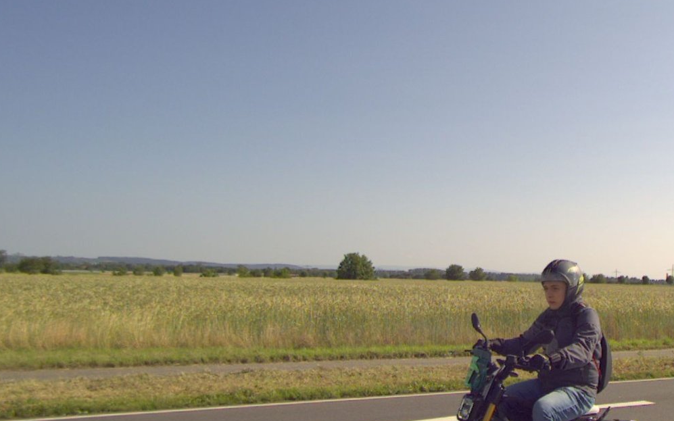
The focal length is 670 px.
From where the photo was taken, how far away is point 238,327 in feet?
60.0

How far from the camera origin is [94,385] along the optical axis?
10502 mm

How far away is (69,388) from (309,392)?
3.32m

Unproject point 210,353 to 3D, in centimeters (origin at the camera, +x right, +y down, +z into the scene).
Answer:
(-278, 310, 1547)

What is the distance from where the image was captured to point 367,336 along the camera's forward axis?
1852cm

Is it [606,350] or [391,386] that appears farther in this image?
[391,386]

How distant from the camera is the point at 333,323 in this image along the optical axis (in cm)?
1895

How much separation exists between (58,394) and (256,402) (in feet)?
8.11

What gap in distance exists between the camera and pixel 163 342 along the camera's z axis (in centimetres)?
1682

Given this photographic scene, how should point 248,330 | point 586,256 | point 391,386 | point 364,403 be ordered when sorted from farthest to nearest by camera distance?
point 248,330 > point 391,386 > point 364,403 > point 586,256

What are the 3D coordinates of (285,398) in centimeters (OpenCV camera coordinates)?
(-69, 245, 911)

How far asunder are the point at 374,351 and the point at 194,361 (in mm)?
4307

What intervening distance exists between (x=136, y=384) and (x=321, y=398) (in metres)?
3.07

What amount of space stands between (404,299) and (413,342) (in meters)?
3.23

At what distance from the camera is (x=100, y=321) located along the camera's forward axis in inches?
707

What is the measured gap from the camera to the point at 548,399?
436 centimetres

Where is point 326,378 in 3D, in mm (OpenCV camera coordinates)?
(-153, 2504, 10337)

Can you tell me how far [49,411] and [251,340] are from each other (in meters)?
8.90

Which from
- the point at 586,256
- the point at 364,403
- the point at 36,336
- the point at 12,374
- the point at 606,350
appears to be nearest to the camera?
the point at 606,350

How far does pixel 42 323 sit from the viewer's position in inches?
672

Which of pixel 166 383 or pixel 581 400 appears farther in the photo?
pixel 166 383

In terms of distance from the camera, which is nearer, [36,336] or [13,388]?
[13,388]

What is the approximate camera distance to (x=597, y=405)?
432cm
